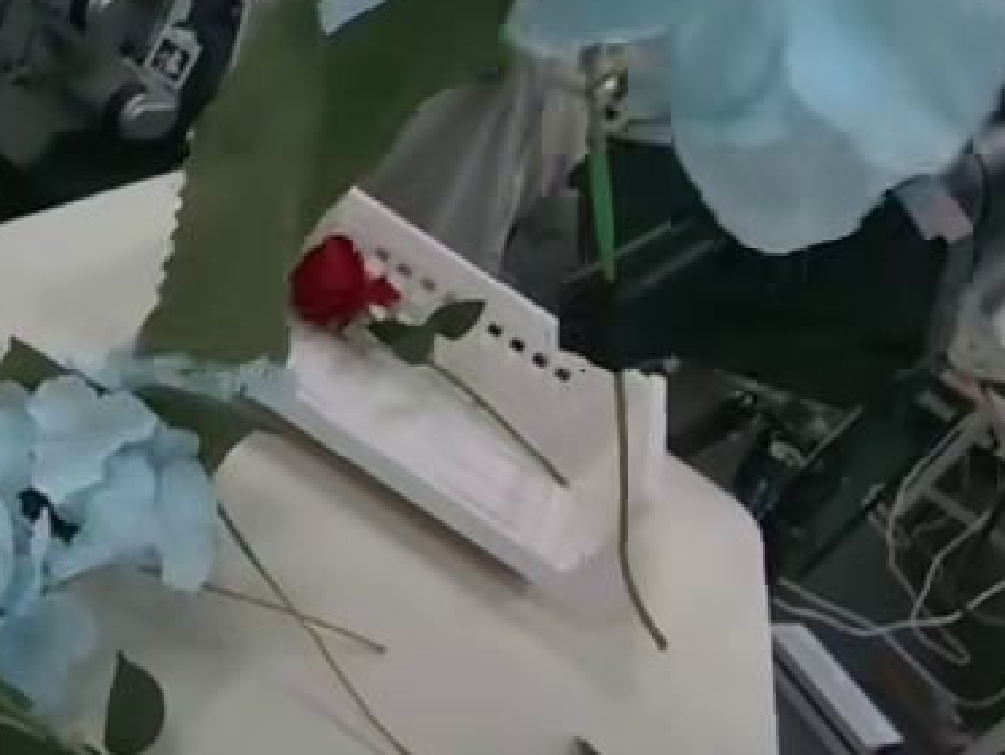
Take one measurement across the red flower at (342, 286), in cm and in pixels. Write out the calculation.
Real size ≈ 7.4 cm
Endpoints: (305, 322), (366, 264)
Size in pixels = sqrt((366 - 305)^2 + (322 - 264)^2) = 84 px
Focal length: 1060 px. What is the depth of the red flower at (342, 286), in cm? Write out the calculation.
Distance = focal length * real size / size in pixels = 1060 * 7.4 / 84 = 93.4 cm
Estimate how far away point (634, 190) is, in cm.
31.1
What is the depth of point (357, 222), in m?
0.964
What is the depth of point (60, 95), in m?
2.660
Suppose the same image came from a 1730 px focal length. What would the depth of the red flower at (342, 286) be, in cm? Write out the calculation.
Distance = focal length * real size / size in pixels = 1730 * 7.4 / 84 = 152.4 cm
